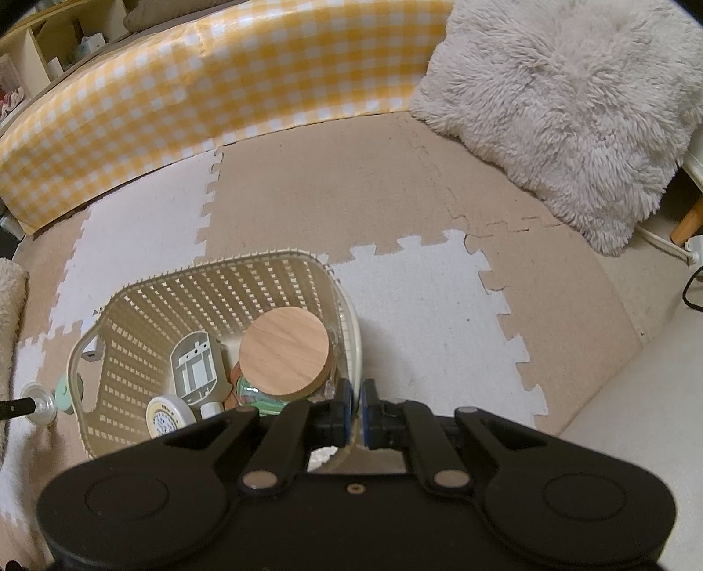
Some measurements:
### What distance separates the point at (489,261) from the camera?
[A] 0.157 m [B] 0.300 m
B

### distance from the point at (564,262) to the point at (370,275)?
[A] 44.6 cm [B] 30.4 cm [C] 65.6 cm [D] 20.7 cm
D

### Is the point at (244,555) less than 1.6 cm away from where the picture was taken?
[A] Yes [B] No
B

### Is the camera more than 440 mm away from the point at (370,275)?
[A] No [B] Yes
A

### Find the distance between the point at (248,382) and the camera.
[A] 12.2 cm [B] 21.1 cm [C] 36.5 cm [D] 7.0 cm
B

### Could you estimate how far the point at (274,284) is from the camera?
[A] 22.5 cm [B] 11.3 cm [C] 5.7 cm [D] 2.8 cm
A

